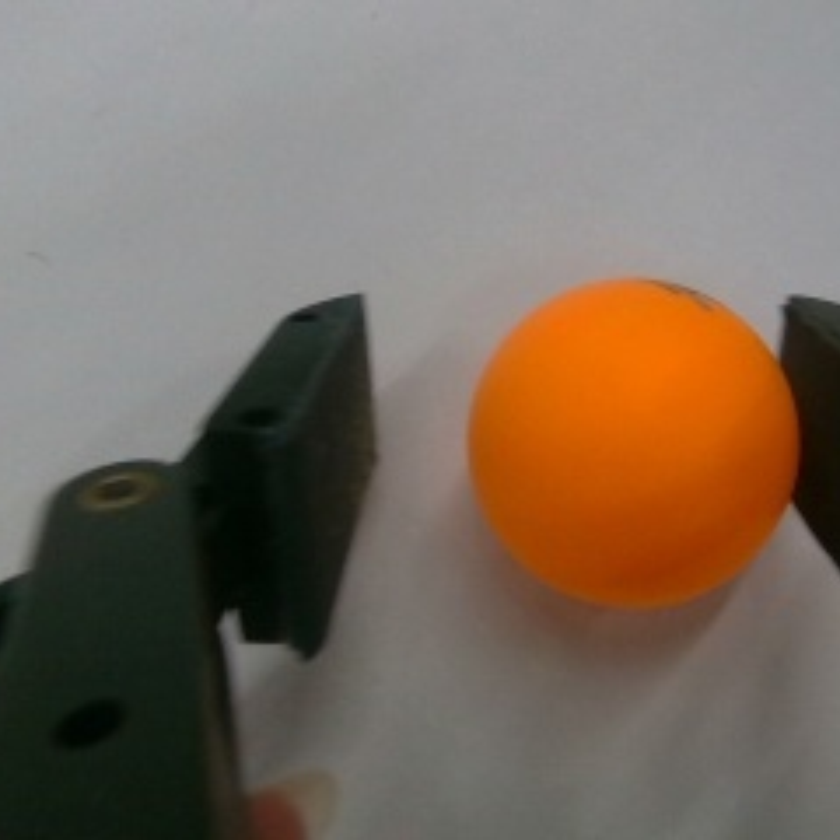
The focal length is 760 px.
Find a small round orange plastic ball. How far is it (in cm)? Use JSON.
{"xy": [635, 418], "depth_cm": 7.6}
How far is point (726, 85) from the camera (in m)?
0.148
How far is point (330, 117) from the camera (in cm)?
13.1
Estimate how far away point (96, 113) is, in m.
0.124
